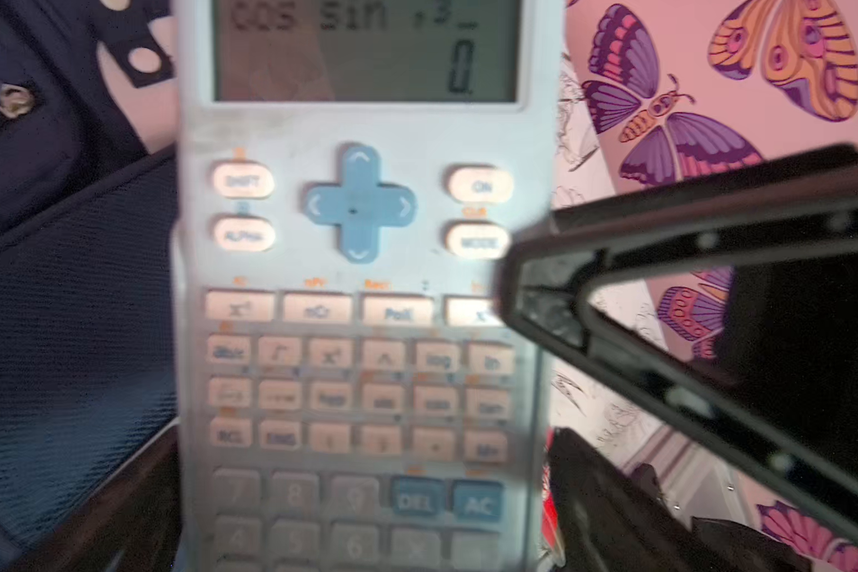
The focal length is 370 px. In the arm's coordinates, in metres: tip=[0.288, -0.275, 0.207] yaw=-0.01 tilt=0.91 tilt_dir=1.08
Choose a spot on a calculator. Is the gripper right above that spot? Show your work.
Calculator: at (360, 255)
Spot straight below the gripper: (374, 447)
Gap right in the image ≈ -0.021 m
Gap up in the image ≈ 0.037 m
Image right, in the arm's axes = (cos(yaw), sin(yaw)) = (cos(-0.01), sin(-0.01)) = (1.000, -0.010)
Image up, in the arm's axes = (-sin(yaw), cos(yaw)) = (0.010, 1.000)
Move = gap right * image right + gap up * image up = -0.021 * (1.000, -0.010) + 0.037 * (0.010, 1.000) = (-0.021, 0.037) m
New position = tip + move = (0.288, -0.275) + (-0.021, 0.037) = (0.267, -0.238) m
Distance to move = sqrt((-0.021)^2 + 0.037^2) = 0.043 m
Lined up (within 0.02 m)? 0.043 >= 0.02, so no
